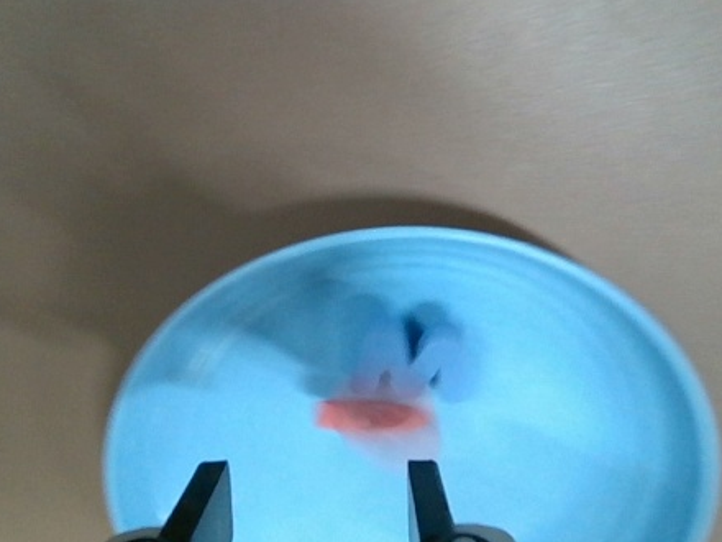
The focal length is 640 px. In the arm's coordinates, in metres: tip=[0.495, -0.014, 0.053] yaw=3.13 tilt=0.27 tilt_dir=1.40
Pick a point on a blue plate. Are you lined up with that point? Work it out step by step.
Blue plate: at (353, 353)
Going straight down, the gripper lands at: (331, 383)
Error right in the image ≈ 0.008 m
Error up in the image ≈ 0.012 m
Image right, in the arm's axes = (cos(yaw), sin(yaw)) = (cos(3.13), sin(3.13)) = (-1.000, 0.012)
Image up, in the arm's axes = (-sin(yaw), cos(yaw)) = (-0.012, -1.000)
Move = error right * image right + error up * image up = 0.008 * (-1.000, 0.012) + 0.012 * (-0.012, -1.000) = (-0.008, -0.012) m
Target = tip + move = (0.495, -0.014) + (-0.008, -0.012) = (0.487, -0.026) m
Length of the move = sqrt((-0.008)^2 + (-0.012)^2) = 0.014 m
Lined up (within 0.02 m)? 0.014 < 0.02, so yes
